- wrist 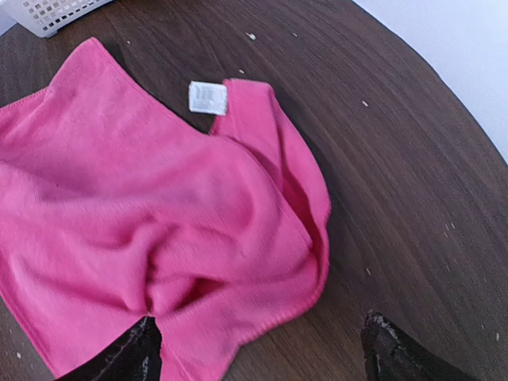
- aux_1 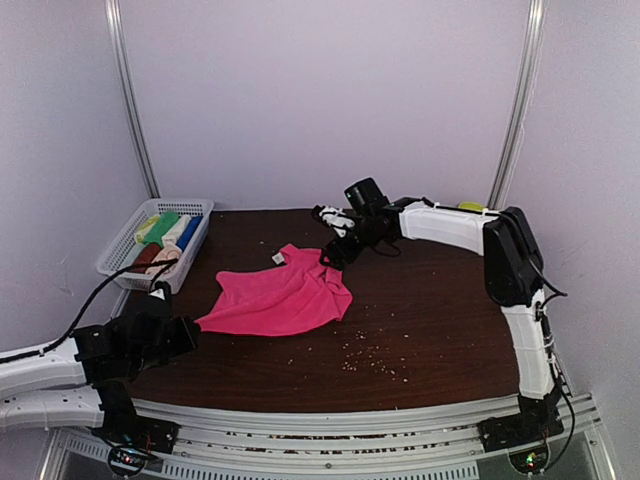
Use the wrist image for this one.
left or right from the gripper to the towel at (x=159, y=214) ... left
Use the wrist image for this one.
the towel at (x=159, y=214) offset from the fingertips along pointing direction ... 0.078 metres
